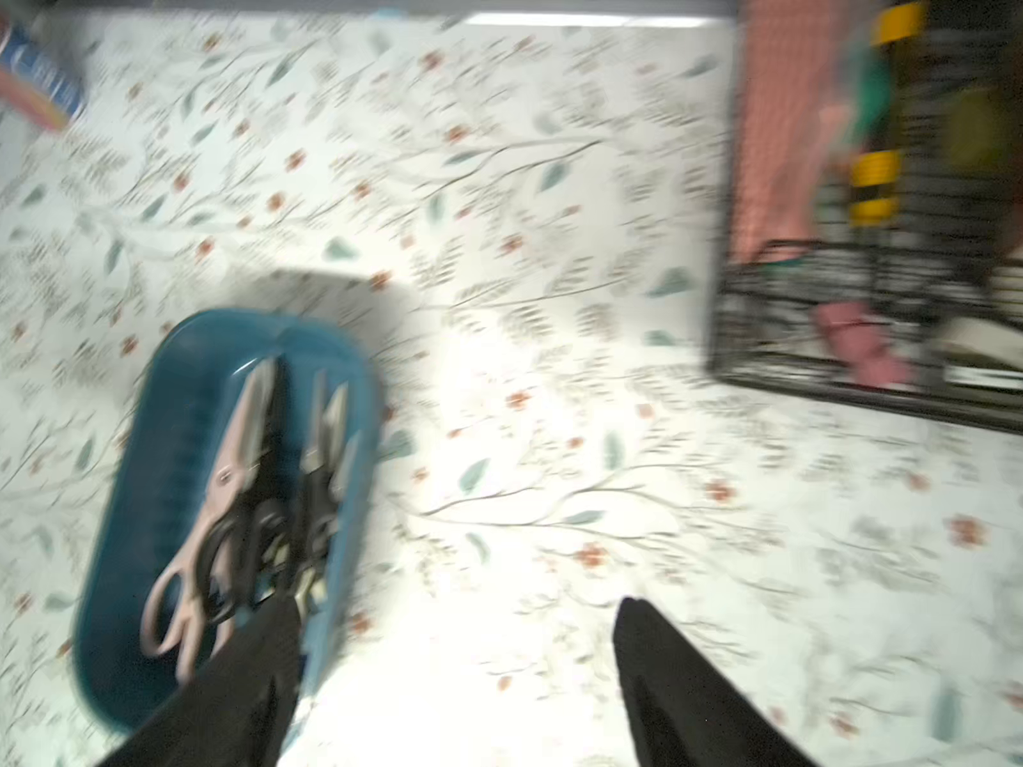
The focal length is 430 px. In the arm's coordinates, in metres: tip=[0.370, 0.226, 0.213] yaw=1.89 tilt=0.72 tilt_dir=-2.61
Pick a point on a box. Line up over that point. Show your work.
Box: pixel (165, 411)
Spot straight below the gripper: (521, 531)
Gap right in the picture ~ -0.244 m
Gap up in the picture ~ 0.074 m
Picture right, in the arm's axes = (cos(yaw), sin(yaw)) = (cos(1.89), sin(1.89)) = (-0.314, 0.949)
Picture up, in the arm's axes = (-sin(yaw), cos(yaw)) = (-0.949, -0.314)
Move = gap right * picture right + gap up * picture up = -0.244 * (-0.314, 0.949) + 0.074 * (-0.949, -0.314) = (0.006, -0.255) m
Goal = tip + move = (0.370, 0.226) + (0.006, -0.255) = (0.376, -0.029) m
Length of the move = sqrt(0.006**2 + (-0.255)**2) = 0.255 m
Lined up already (within 0.02 m)? 0.255 >= 0.02, so no
